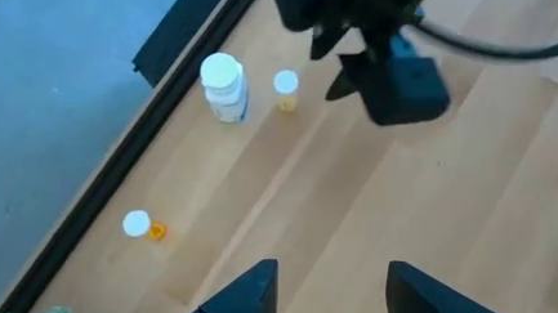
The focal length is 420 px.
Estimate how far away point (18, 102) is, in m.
1.310
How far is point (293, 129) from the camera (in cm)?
49.8
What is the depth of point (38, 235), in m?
1.219
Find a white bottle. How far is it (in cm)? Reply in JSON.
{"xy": [222, 70], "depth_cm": 42.3}
